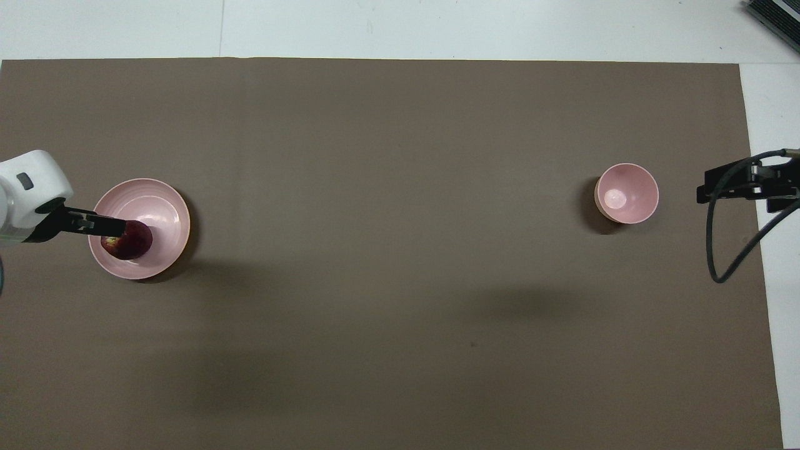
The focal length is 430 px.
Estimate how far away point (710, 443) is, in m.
0.825
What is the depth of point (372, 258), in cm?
86.9
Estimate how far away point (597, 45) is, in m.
0.943
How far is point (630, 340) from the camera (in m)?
0.857
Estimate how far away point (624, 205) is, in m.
0.888
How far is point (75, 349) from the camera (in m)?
0.831
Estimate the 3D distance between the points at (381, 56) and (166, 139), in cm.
48.8
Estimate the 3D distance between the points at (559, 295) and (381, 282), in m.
0.360
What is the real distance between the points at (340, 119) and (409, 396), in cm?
58.3
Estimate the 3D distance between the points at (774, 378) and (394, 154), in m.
0.880
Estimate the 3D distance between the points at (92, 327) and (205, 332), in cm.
22.2
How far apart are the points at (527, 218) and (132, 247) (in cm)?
77.2
